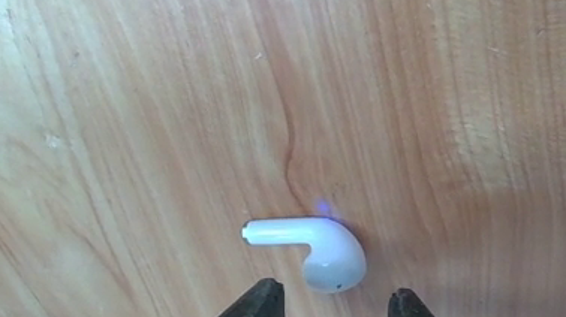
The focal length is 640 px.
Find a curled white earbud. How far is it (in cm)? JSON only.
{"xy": [336, 256], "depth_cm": 15.6}
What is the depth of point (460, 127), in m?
0.136
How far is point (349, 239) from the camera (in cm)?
15.6
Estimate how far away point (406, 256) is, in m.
0.158
